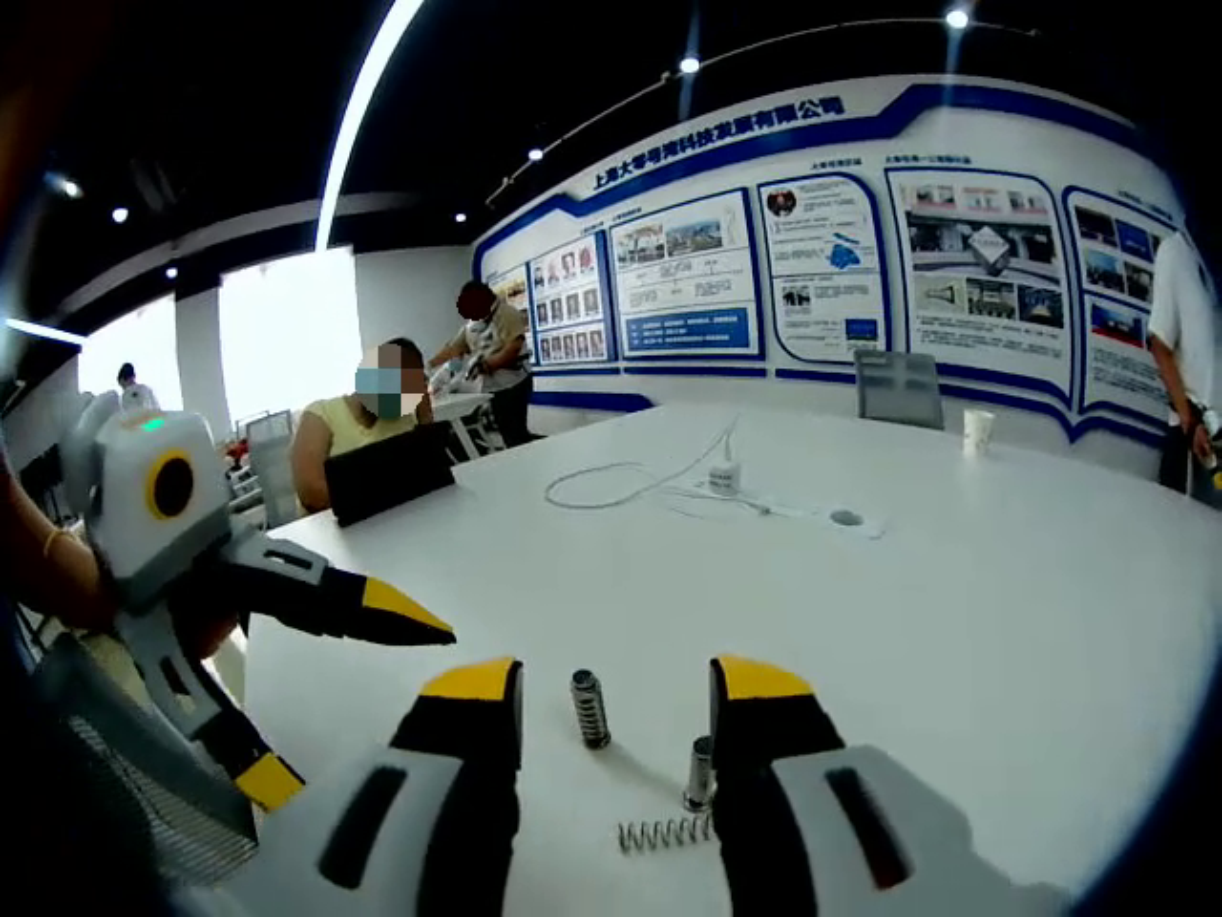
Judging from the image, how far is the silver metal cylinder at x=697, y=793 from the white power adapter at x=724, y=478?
About 40.1 cm

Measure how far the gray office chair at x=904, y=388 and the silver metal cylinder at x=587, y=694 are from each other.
About 185.8 cm

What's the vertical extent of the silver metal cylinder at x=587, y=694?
About 5.6 cm

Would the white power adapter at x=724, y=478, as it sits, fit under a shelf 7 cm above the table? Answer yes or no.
Yes

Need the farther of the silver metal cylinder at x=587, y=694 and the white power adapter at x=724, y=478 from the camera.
The white power adapter

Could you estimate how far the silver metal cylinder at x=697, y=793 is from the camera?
About 14.0 cm

